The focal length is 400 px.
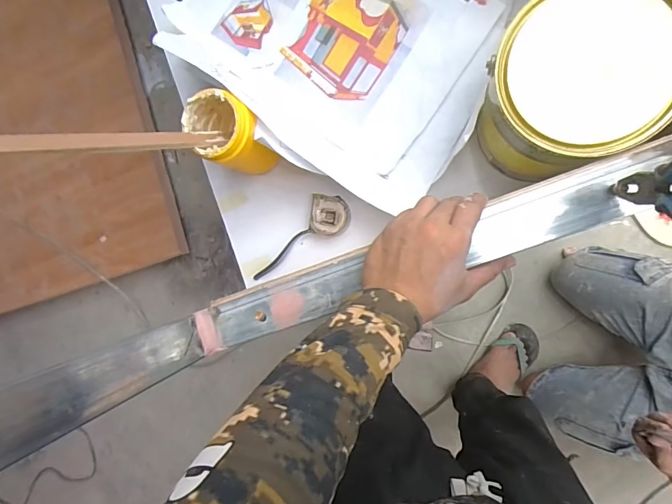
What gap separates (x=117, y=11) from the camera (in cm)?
124.1

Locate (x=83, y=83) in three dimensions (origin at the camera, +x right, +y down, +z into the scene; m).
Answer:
(-0.846, -0.563, 1.349)

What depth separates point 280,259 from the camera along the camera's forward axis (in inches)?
25.34

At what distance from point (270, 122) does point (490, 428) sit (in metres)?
0.616

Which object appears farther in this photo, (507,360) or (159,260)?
(159,260)

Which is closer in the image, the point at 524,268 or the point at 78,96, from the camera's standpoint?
the point at 524,268

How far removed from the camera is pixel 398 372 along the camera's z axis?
1.190 meters

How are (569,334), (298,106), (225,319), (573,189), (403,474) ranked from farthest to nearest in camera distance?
(569,334) > (298,106) > (403,474) > (225,319) > (573,189)

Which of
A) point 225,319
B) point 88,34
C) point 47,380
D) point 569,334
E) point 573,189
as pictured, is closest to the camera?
point 47,380

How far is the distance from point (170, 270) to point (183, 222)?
178 mm

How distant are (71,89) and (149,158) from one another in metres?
0.375

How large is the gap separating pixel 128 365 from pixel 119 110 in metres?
1.413

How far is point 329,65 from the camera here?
56.9cm

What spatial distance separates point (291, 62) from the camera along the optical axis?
57.5 cm

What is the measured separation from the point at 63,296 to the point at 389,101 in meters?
1.358

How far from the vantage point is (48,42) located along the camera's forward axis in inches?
48.56

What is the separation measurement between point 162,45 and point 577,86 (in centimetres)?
52.2

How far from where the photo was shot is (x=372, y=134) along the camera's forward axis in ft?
1.827

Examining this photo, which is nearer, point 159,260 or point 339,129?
point 339,129

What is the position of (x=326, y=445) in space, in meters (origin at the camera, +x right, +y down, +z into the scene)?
(-0.006, 0.124, 0.259)

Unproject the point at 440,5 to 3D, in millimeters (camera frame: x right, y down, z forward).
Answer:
(137, -322, 526)

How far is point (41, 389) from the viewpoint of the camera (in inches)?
10.35

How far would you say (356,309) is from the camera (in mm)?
351
